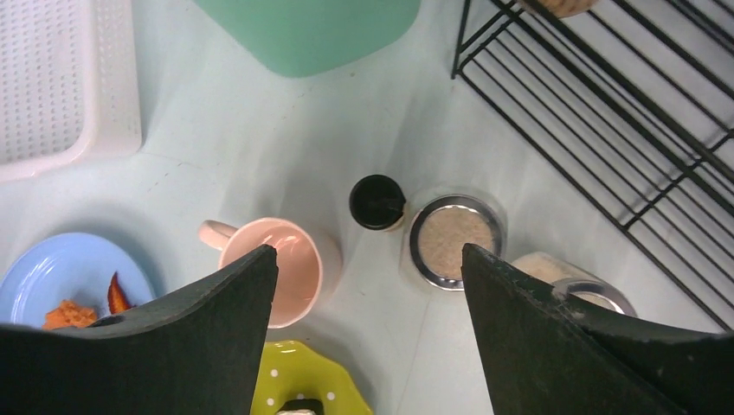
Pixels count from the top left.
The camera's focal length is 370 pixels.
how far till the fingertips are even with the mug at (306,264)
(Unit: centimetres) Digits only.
9.0
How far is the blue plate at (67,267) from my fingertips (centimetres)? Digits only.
42.9
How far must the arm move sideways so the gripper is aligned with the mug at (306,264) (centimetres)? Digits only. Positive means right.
-5.6
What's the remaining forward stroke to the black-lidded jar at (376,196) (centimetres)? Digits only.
9.7
